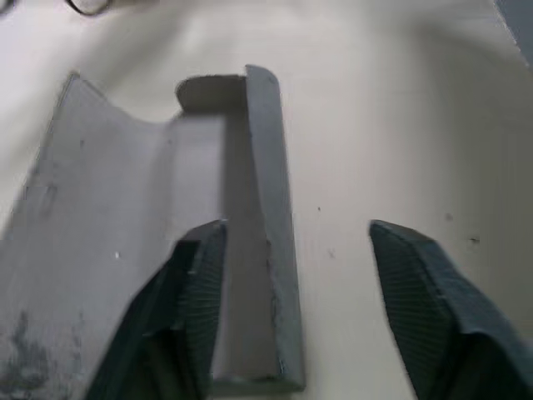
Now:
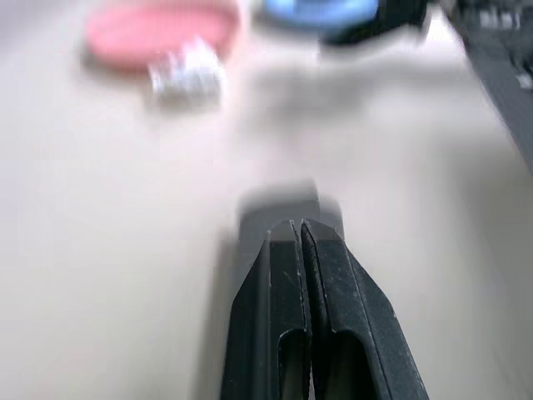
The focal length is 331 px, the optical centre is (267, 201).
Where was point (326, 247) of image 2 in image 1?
on the gripper
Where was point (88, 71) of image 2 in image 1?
out of view
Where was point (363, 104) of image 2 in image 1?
out of view
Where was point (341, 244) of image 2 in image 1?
on the gripper
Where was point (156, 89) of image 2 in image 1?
out of view
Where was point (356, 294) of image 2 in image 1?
on the gripper
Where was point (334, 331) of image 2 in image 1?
on the gripper
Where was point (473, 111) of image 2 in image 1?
out of view
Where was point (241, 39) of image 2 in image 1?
out of view
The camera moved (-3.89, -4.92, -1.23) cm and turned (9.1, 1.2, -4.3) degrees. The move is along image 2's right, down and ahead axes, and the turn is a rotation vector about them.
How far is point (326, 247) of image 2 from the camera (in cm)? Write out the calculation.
Match in image 1: it moves with the camera, so can't triangulate
Depth by eye ≈ 7.4 cm
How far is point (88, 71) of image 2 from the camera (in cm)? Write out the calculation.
Match in image 1: out of view, so can't triangulate
Depth by eye ≈ 39.7 cm
